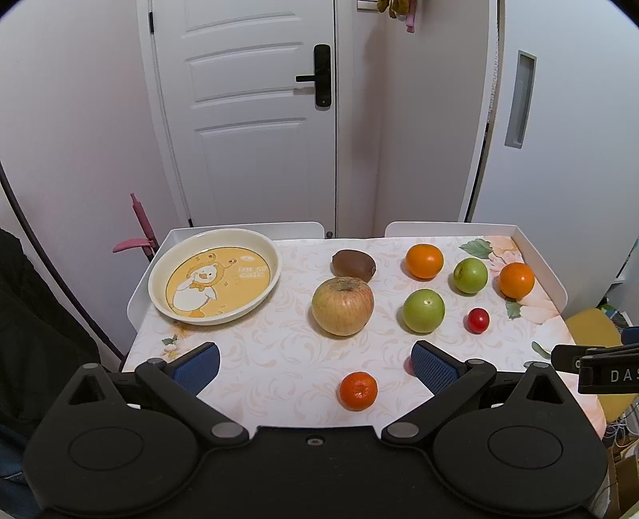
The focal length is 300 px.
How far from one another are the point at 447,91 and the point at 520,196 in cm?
28.2

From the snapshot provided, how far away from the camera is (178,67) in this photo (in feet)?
3.080

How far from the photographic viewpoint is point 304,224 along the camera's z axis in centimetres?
49.2

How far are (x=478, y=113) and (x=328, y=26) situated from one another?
85.5 centimetres

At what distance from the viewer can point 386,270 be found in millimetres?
453

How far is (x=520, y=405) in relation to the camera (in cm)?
6.1

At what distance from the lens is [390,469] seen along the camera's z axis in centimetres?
4.9

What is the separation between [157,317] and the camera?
379mm

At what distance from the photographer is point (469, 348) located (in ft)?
1.107

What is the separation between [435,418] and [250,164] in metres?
1.376

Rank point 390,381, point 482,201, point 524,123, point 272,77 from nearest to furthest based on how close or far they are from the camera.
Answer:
point 390,381 → point 524,123 → point 482,201 → point 272,77

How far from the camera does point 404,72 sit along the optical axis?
75.2 cm

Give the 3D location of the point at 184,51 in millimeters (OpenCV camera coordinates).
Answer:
(-550, -943, 894)

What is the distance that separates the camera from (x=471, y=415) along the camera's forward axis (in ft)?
0.201

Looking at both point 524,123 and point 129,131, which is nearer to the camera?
point 524,123

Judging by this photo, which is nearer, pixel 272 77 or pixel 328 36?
pixel 328 36

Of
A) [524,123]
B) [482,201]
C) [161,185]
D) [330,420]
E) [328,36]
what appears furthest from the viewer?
[161,185]

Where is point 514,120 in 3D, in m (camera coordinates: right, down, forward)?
(0.378, -0.296, 0.415)

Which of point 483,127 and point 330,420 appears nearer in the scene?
point 330,420

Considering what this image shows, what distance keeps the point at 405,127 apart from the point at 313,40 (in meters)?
0.554

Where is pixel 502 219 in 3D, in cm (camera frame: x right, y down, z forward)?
(41.9, -12.8, 56.4)

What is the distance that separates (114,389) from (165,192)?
1.454 m

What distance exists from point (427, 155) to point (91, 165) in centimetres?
103.8
